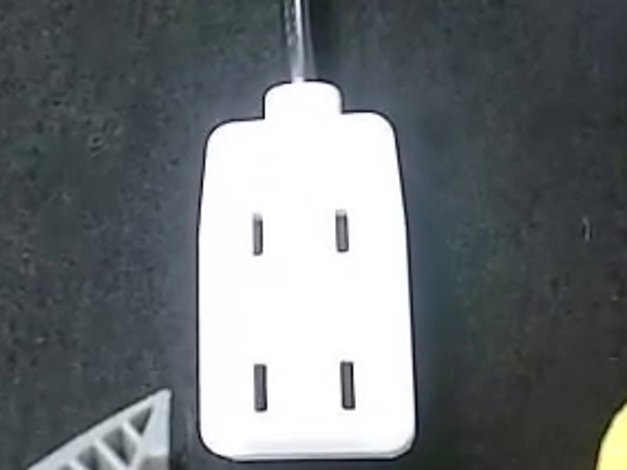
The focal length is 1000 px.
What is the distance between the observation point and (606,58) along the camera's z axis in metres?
0.16

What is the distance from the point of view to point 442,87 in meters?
0.16

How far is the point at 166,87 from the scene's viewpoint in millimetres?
163

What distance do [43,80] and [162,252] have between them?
36 mm

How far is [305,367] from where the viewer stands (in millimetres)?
135

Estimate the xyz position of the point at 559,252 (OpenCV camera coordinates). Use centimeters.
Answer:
(3.7, 0.3, 15.6)

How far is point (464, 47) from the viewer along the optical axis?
163 mm

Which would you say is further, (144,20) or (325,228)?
(144,20)

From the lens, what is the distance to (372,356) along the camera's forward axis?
0.14m

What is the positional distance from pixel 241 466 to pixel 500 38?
0.08 metres

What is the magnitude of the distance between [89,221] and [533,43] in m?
0.08

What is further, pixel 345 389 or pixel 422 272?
pixel 422 272

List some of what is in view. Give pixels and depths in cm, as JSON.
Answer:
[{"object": "white outlet block", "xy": [305, 290], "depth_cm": 13.7}]

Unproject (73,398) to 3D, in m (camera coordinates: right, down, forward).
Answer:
(-0.037, 0.026, 0.154)

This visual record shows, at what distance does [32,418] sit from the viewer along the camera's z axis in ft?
0.50

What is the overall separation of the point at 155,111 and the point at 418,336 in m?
0.06

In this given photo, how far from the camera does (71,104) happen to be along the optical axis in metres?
0.16
